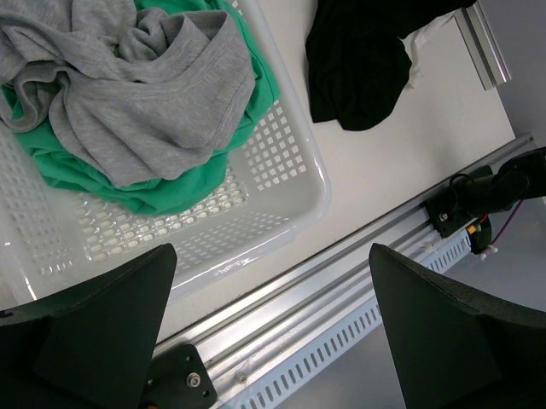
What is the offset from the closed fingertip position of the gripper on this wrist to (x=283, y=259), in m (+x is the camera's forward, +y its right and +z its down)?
(0.263, 0.012, 0.044)

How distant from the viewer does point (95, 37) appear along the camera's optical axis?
0.795 feet

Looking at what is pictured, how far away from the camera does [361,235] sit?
47.2 cm

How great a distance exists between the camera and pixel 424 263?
52.1 centimetres

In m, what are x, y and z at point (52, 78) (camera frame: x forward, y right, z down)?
(0.248, -0.167, -0.098)

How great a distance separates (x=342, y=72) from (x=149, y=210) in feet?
1.093

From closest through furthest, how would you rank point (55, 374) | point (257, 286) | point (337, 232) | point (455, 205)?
point (55, 374) → point (257, 286) → point (337, 232) → point (455, 205)

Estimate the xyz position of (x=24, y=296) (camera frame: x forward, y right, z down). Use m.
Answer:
(0.212, -0.161, 0.056)

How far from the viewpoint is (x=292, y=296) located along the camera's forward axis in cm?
40.9

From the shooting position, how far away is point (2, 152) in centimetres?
24.7

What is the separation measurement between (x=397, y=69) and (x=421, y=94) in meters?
0.076

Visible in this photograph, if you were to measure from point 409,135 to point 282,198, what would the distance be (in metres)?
0.308

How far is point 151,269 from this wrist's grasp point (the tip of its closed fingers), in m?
0.052

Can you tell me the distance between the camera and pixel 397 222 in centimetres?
50.7

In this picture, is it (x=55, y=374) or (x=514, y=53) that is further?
(x=514, y=53)

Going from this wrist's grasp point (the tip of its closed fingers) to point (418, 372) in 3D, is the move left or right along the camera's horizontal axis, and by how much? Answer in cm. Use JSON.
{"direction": "right", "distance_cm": 4.5}

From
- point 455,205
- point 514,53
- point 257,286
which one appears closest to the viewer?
point 257,286

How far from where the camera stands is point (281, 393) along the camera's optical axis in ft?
1.266

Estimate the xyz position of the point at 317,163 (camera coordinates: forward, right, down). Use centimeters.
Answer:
(32.8, 4.2, -4.6)

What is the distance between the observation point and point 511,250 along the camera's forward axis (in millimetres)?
629

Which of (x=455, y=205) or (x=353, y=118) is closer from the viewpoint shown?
(x=353, y=118)

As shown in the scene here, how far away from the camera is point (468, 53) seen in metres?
0.667

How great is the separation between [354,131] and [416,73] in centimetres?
19.1

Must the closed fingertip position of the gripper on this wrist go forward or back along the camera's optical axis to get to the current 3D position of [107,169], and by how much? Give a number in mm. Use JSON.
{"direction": "forward", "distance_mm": 111}

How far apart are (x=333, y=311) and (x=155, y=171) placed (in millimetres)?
287

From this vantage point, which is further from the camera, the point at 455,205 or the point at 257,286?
the point at 455,205

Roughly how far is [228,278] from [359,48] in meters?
0.380
